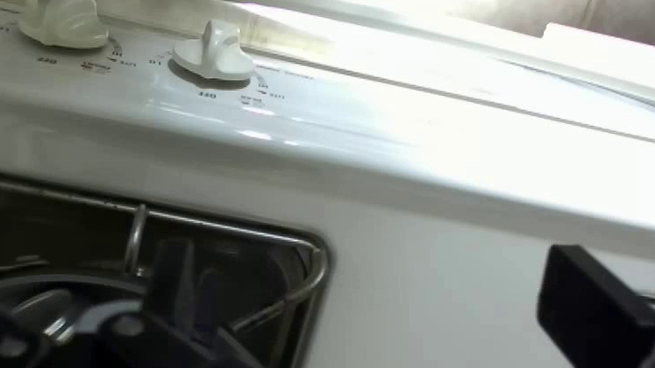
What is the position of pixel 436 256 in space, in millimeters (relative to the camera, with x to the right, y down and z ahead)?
(58, 40, 363)

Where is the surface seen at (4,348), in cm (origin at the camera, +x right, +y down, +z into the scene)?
(-5.2, 2.7, 9.9)

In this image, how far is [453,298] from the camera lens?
14.73 inches

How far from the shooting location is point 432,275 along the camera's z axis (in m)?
0.367

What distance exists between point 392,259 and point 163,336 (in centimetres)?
25.9

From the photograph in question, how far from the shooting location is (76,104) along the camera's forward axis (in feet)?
1.021

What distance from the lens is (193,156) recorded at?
326 mm

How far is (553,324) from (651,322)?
0.031 metres

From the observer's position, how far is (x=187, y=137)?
32.3 cm

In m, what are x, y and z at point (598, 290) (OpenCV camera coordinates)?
(0.055, 0.022, 0.143)

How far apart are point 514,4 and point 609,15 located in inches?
3.99

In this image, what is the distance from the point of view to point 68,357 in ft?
0.355

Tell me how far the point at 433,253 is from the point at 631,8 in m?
0.491

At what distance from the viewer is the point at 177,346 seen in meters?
0.106

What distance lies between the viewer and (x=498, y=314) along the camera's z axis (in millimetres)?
381

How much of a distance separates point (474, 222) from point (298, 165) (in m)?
0.100

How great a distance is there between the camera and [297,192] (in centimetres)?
34.0
